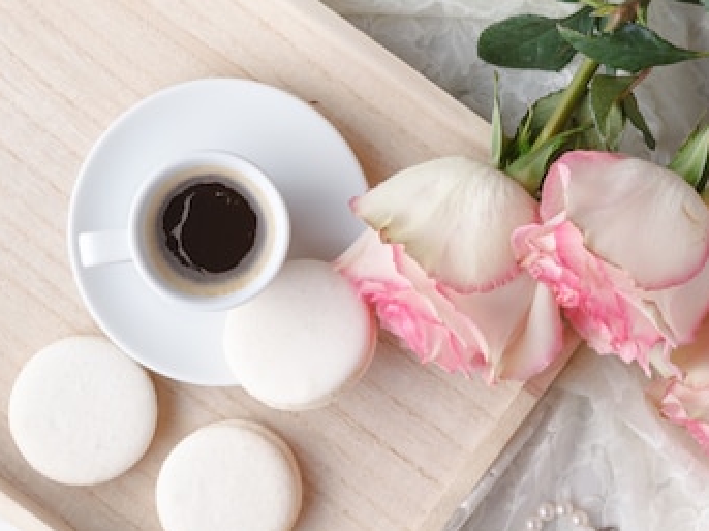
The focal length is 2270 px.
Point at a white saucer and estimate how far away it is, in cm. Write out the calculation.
Pixel: (213, 129)
Edge pixels: (102, 327), (298, 100)
Apparent size = √((298 - 102)² + (327 - 100)²) = 300 px
Real size ≈ 11.9 cm
Distance = focal length × real size / apparent size = 2270 × 11.9 / 300 = 90.0 cm
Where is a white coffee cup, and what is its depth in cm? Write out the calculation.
Pixel: (199, 232)
Edge pixels: (77, 248), (290, 217)
Apparent size = √((290 - 77)² + (248 - 217)²) = 215 px
Real size ≈ 8.4 cm
Distance = focal length × real size / apparent size = 2270 × 8.4 / 215 = 88.7 cm
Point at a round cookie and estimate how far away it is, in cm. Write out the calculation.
Pixel: (300, 337)
Edge pixels: (242, 387), (354, 292)
Apparent size = √((354 - 242)² + (387 - 292)²) = 147 px
Real size ≈ 5.7 cm
Distance = focal length × real size / apparent size = 2270 × 5.7 / 147 = 88.0 cm
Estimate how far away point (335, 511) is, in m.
0.92
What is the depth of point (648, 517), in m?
0.94
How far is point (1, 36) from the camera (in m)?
0.91
